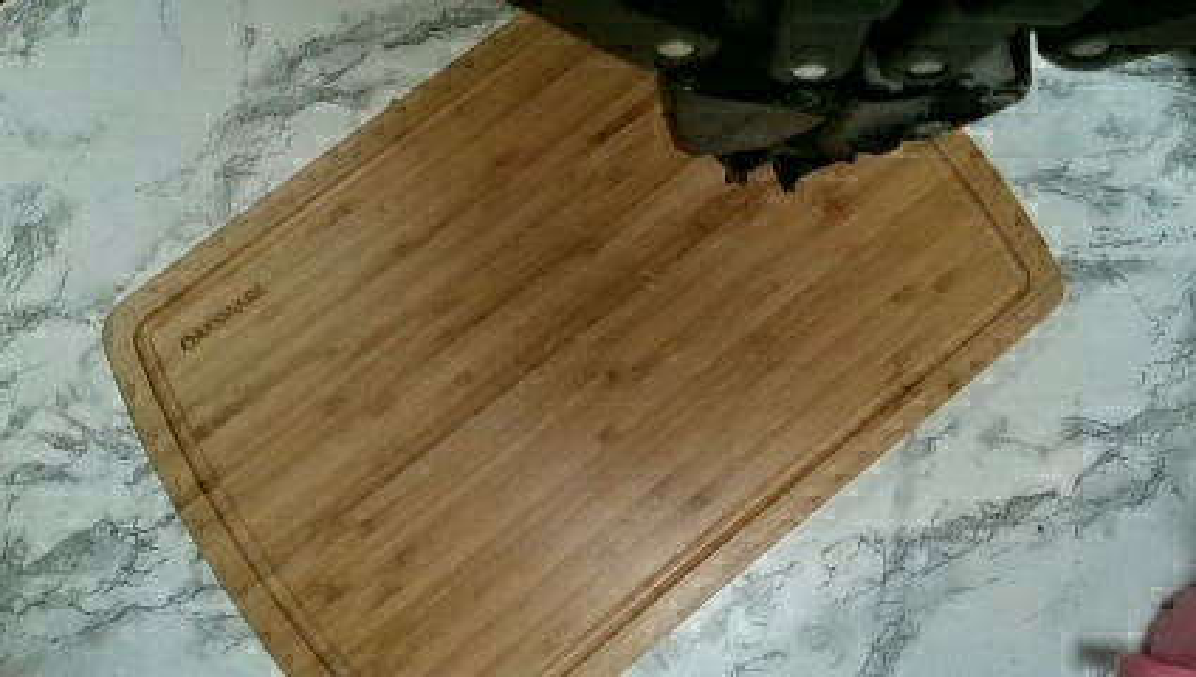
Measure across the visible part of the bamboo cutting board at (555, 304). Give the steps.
True size: about 29.2 cm
Edges: (407, 97), (744, 567)
Size in the image = sqrt((744 - 407)^2 + (567 - 97)^2) = 578 px
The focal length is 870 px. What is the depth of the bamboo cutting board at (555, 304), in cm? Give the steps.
Depth = focal length * true size / size in the image = 870 * 29.2 / 578 = 44.0 cm
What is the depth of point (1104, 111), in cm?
46.0
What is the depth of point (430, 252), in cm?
44.1
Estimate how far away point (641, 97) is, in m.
0.46
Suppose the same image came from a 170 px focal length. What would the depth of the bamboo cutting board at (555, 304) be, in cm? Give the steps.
Depth = focal length * true size / size in the image = 170 * 29.2 / 578 = 8.6 cm
